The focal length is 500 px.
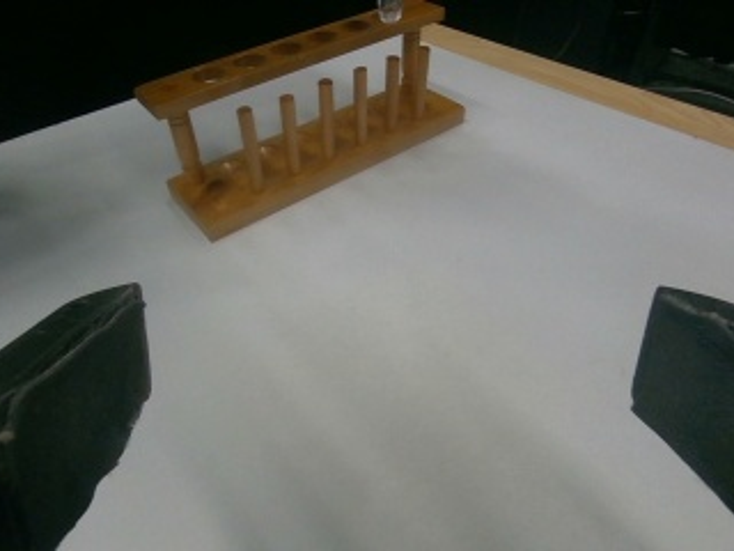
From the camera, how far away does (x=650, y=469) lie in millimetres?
218

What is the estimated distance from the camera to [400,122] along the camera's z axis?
400 mm

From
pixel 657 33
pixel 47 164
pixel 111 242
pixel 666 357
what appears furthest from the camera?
pixel 657 33

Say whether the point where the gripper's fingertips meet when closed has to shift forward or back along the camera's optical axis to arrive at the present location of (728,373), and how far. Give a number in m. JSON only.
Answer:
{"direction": "back", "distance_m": 0.041}

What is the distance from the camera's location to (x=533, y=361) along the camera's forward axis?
258 millimetres

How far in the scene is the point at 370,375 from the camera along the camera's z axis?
0.252m

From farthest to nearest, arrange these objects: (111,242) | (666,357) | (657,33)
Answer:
(657,33) > (111,242) > (666,357)

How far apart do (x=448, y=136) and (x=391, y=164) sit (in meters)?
0.063

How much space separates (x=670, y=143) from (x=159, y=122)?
1.406ft

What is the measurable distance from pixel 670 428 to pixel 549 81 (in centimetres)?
51.7

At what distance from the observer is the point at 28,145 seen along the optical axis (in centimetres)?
41.7

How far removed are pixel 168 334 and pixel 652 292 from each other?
0.273 m

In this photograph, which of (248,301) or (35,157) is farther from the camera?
(35,157)

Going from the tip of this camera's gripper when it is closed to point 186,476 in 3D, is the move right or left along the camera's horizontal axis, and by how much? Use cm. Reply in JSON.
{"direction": "left", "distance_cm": 8.2}

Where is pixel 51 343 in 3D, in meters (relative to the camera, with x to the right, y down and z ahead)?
(-0.043, 0.009, 0.065)

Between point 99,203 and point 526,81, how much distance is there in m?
0.396

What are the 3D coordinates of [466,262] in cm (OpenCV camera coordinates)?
(6.0, -0.8, 30.9)

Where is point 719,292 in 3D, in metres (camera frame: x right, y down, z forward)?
(0.197, 0.010, 0.290)

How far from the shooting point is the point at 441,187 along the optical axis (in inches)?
14.40

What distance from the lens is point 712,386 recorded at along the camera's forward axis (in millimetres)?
74

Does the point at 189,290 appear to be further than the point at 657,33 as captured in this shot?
No

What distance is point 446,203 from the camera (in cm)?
35.1

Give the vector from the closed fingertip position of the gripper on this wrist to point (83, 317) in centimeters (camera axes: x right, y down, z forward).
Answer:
(-4.5, 0.0, -4.1)

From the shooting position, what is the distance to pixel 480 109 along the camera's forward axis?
448mm

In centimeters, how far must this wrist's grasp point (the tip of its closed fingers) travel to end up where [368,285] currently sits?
18.3

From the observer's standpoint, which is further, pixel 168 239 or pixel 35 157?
pixel 35 157

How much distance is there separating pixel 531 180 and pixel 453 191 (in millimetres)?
59
